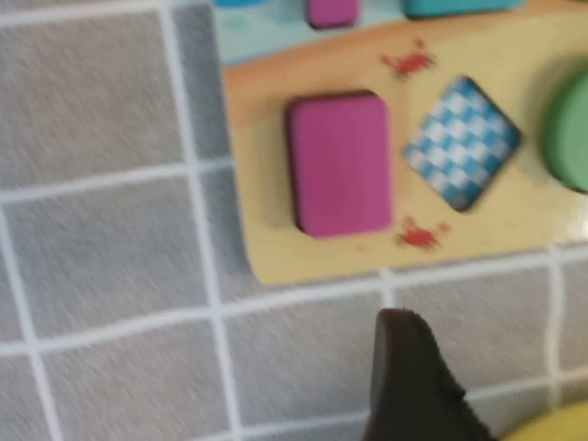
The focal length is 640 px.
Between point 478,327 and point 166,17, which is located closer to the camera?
point 166,17

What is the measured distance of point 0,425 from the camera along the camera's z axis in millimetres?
171

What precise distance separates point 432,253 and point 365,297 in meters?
0.022

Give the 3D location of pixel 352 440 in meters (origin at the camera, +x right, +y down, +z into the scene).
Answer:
(0.017, 0.064, 0.188)

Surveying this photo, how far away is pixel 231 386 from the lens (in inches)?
7.00

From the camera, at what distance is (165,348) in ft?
0.564

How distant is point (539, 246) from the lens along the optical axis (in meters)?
0.180

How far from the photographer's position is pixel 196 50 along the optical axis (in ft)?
0.509

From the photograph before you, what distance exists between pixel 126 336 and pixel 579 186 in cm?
12.2

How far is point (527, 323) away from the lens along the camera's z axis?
18.6 cm

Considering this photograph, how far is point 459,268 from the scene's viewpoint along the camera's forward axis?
179mm

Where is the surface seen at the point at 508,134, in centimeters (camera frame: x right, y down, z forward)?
(5.5, -2.2, 16.6)

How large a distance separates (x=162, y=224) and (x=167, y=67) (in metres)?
0.039

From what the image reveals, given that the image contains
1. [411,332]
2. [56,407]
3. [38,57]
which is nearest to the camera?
[411,332]

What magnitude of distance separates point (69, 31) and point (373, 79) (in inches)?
2.85

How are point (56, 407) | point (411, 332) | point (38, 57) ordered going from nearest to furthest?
1. point (411, 332)
2. point (38, 57)
3. point (56, 407)

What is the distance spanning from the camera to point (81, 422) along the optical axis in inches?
6.80

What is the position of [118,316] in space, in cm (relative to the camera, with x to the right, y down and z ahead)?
(-4.6, 2.5, 16.7)

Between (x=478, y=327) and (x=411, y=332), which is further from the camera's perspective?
(x=478, y=327)

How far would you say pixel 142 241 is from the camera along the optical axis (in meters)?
0.164

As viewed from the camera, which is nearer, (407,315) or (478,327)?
(407,315)

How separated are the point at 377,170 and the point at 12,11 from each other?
0.092m

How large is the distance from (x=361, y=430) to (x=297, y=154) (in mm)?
86
